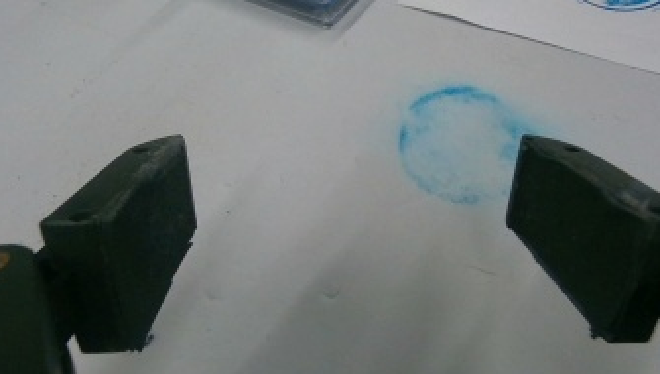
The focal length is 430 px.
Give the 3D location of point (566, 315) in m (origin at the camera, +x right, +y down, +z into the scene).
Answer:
(0.062, 0.034, 0.111)

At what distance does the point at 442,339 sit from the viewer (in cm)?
11.2

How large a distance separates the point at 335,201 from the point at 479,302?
0.053m

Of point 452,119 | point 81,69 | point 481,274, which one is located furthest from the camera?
point 81,69

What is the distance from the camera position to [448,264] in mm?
123

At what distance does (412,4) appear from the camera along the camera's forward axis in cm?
18.6

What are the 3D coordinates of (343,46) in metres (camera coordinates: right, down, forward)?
(0.006, -0.059, 0.179)

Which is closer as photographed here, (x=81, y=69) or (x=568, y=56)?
(x=568, y=56)

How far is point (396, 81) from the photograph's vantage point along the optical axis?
6.45 inches

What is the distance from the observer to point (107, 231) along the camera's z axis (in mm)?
66

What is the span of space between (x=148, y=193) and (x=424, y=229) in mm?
81

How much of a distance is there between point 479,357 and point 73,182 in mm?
152

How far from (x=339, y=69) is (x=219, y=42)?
6.1 cm

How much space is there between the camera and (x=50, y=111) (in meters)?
0.186

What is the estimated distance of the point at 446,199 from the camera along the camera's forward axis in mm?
134

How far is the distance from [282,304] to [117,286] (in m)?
0.062

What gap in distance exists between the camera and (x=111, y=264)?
0.067 meters

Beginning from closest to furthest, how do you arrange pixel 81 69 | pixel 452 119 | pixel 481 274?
pixel 481 274
pixel 452 119
pixel 81 69

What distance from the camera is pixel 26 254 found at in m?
0.067

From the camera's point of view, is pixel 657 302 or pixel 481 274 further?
pixel 481 274

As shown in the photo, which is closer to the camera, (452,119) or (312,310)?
(312,310)

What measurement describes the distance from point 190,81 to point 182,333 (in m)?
0.107

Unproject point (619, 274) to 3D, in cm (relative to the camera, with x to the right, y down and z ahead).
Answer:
(4.9, 1.5, 7.2)
